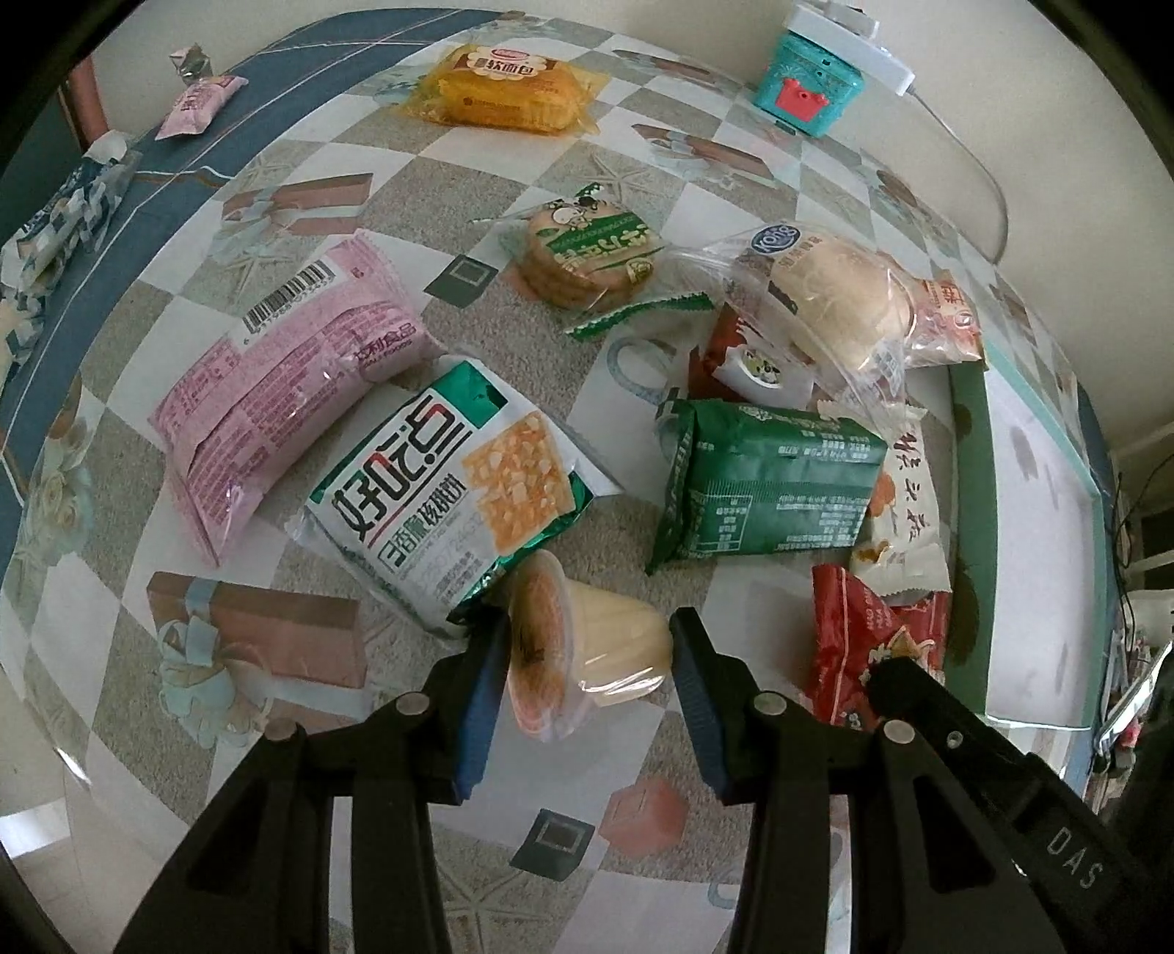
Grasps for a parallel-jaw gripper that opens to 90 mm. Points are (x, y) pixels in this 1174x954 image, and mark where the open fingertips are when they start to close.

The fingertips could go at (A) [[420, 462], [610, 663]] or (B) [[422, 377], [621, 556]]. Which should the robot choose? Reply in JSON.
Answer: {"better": "B", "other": "finger_hits_object"}

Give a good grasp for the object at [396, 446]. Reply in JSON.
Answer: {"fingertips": [[382, 417], [555, 605]]}

